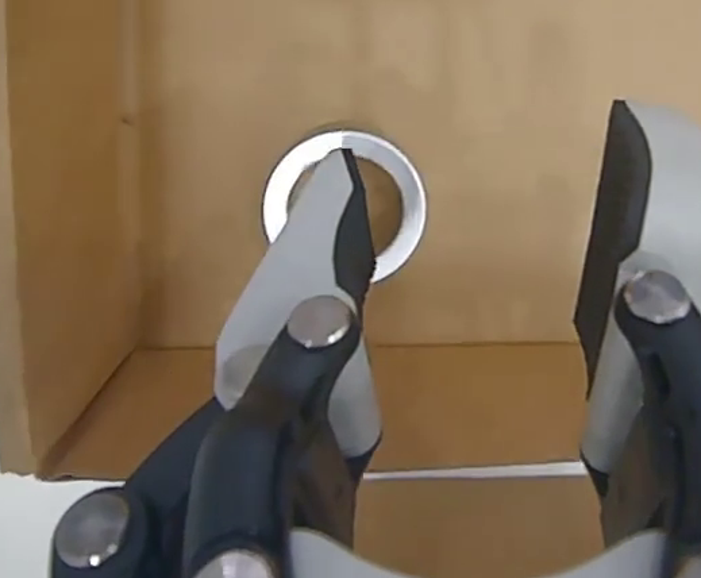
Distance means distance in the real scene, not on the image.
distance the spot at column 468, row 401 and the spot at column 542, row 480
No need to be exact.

Roughly 8 centimeters

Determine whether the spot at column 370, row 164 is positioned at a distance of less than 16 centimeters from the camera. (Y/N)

N

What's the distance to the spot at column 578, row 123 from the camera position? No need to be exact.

Roughly 21 centimeters

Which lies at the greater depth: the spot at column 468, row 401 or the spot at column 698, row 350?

The spot at column 468, row 401

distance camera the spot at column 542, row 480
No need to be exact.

Roughly 27 centimeters

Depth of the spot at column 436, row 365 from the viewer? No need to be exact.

Roughly 24 centimeters

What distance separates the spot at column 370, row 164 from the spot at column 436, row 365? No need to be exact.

Roughly 7 centimeters

